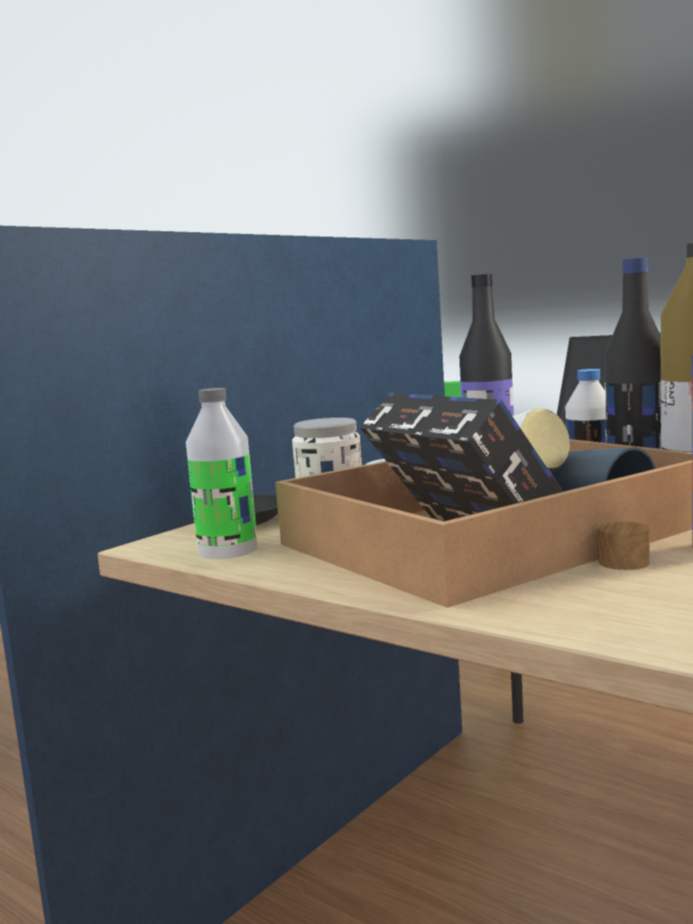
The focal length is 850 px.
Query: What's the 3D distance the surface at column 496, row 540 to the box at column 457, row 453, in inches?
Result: Around 4.9 in.
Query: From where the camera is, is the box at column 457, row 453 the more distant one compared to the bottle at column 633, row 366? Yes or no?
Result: No.
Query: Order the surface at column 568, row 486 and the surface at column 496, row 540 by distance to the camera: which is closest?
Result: The surface at column 496, row 540.
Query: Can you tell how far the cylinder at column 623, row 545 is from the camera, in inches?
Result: Around 31.9 in.
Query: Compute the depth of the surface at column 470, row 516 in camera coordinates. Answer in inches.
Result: Around 29.8 in.
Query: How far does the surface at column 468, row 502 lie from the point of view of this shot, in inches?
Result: Around 37.1 in.
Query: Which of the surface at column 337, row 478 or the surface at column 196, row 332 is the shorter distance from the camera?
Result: The surface at column 337, row 478.
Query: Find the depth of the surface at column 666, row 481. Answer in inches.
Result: Around 35.4 in.
